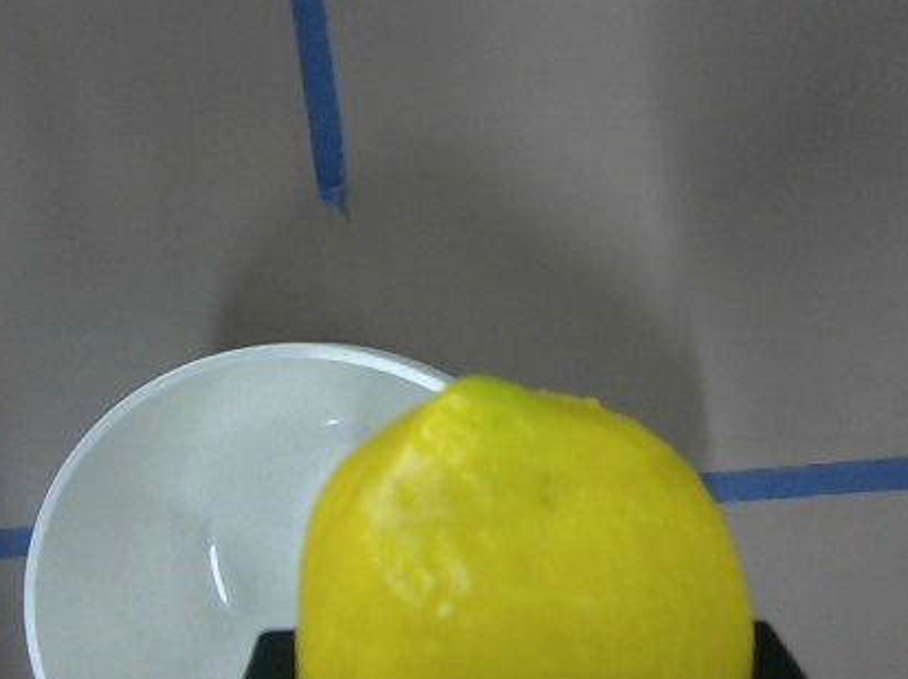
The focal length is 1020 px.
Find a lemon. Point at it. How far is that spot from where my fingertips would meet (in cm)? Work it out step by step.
Where the fingertips would meet: at (511, 678), depth ~ 16.0 cm
Lemon: at (526, 636), depth ~ 13.9 cm
Ahead = object depth - fingertip depth = 13.9 - 16.0 = -2.1 cm
Right of the fingertips ~ 0.0 cm
Down from the fingertips ~ -1.3 cm
Distance = sqrt(ahead**2 + right**2 + down**2) = sqrt((-2.1)**2 + 0.0**2 + (-1.3)**2) = 2.5 cm
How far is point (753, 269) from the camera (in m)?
0.293
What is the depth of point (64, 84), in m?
0.312
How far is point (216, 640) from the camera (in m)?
0.311
